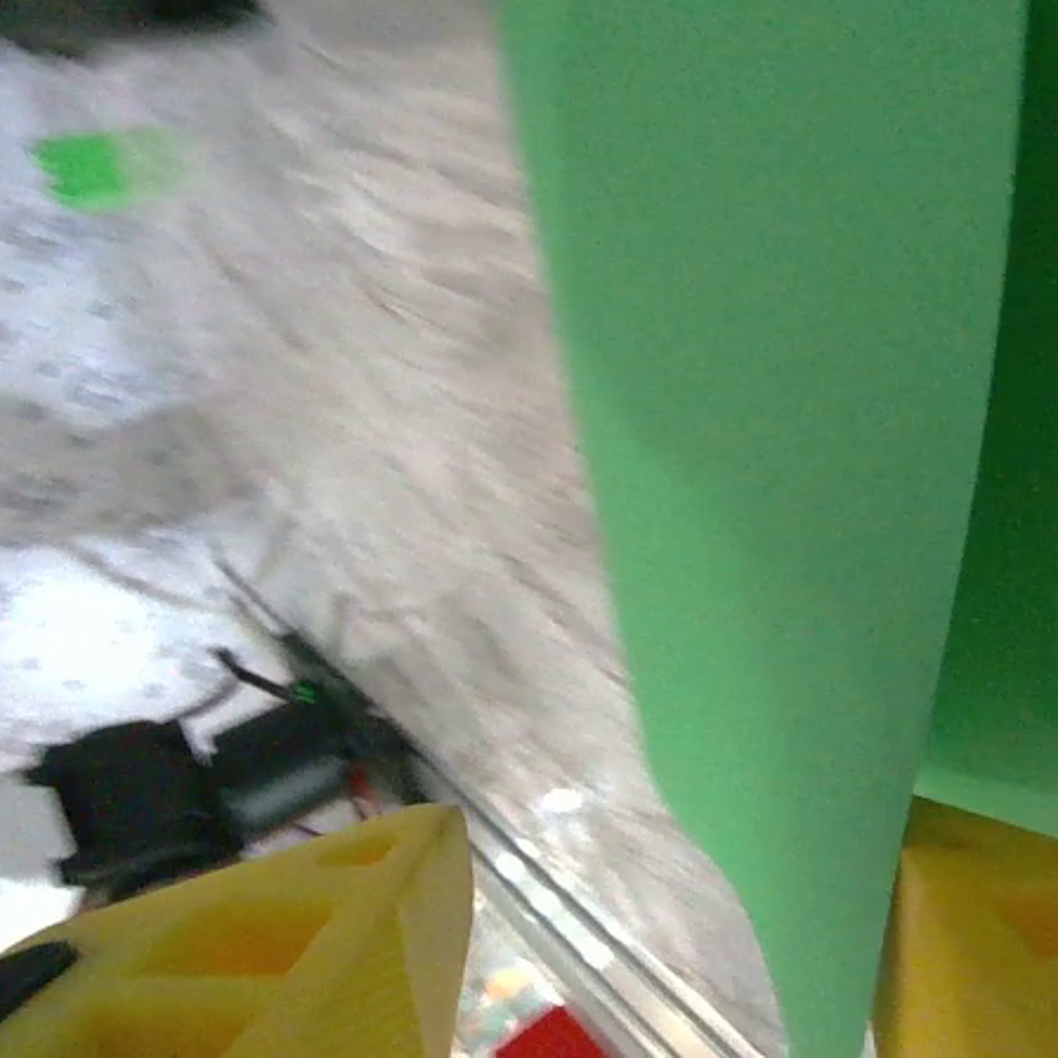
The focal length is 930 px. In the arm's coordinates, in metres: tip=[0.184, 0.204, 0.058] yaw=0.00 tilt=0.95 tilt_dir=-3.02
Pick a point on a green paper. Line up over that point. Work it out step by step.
Green paper: at (766, 114)
Going straight down, the gripper lands at: (904, 688)
Gap right in the picture: about -0.034 m
Gap up in the picture: about 0.061 m
Picture right, in the arm's axes = (cos(yaw), sin(yaw)) = (cos(0.00), sin(0.00)) = (1.000, 0.000)
Picture up, in the arm's axes = (-sin(yaw), cos(yaw)) = (0.000, 1.000)
Move = gap right * picture right + gap up * picture up = -0.034 * (1.000, 0.000) + 0.061 * (0.000, 1.000) = (-0.034, 0.061) m
New position = tip + move = (0.184, 0.204) + (-0.034, 0.061) = (0.150, 0.265) m
Length of the move = sqrt((-0.034)^2 + 0.061^2) = 0.070 m
Lined up before the move (within 0.02 m)? 0.070 >= 0.02, so no
